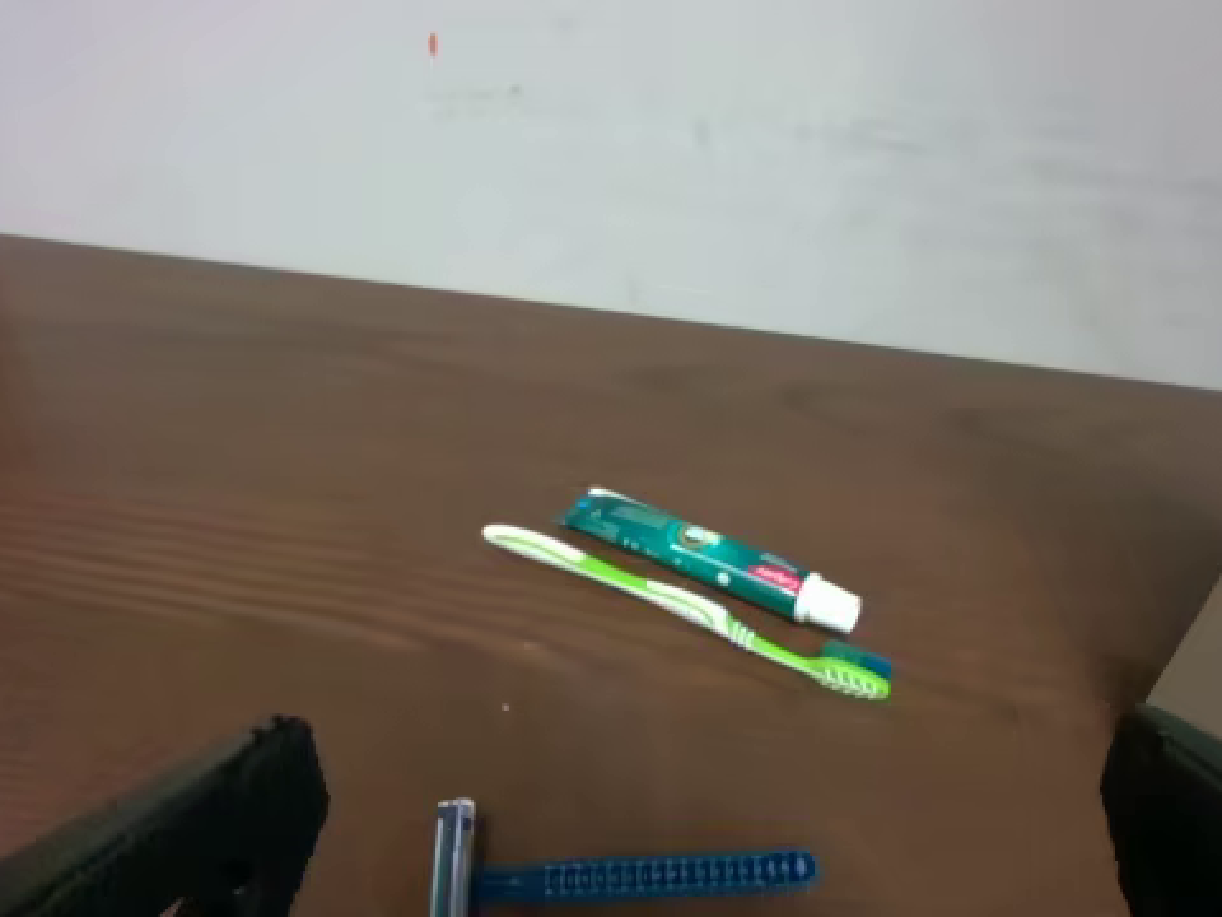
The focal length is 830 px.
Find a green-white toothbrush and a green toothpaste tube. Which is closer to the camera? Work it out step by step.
Green-white toothbrush: at (849, 671), depth ≈ 32.3 cm
Green toothpaste tube: at (729, 564), depth ≈ 35.6 cm
Compare the depths: 32.3 < 35.6
Closer: green-white toothbrush
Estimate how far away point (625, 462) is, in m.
0.446
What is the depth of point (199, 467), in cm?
39.8
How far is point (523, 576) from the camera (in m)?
0.359
